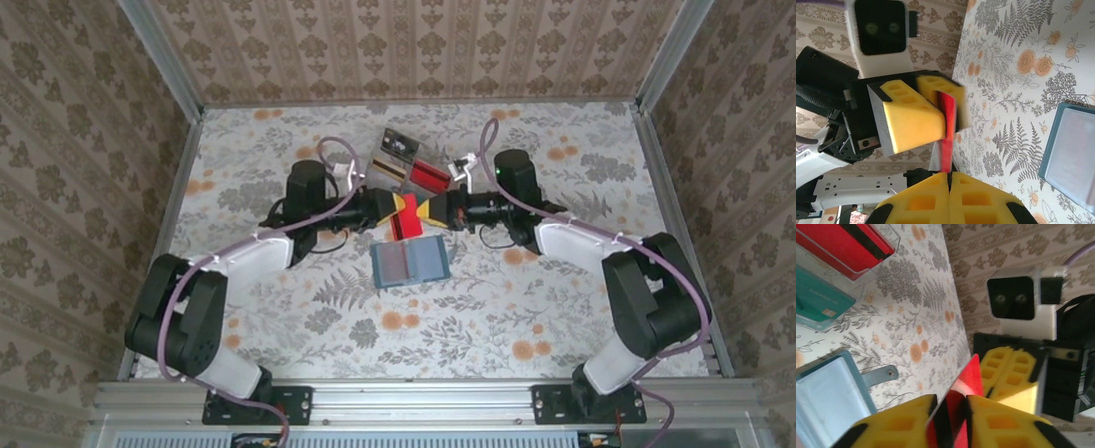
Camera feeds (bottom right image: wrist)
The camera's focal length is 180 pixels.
Operator: Identify whether the teal card at (817, 301) is left or right of the gripper in the image.
A) left
B) right
Robot: A
Operator: how far is the teal card at (817, 301) off the gripper line vertically in the hand cam
A) 0.026 m down
B) 0.026 m up
Robot: B
